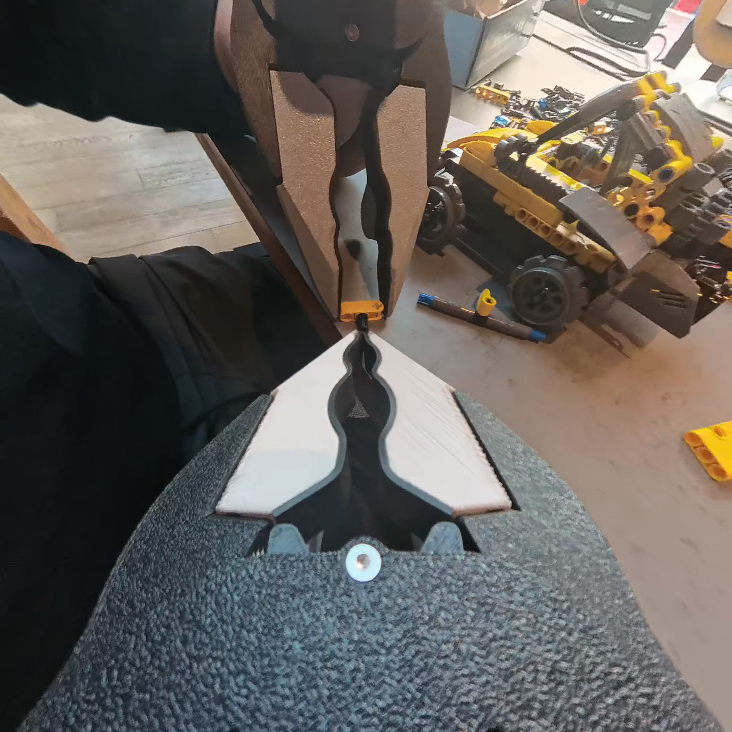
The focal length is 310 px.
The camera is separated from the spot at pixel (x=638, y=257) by 0.129 m.
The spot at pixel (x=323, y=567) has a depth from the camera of 0.051 m.
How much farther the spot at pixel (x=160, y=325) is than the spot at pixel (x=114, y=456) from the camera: 0.095 m.
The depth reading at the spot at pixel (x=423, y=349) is 0.162 m.
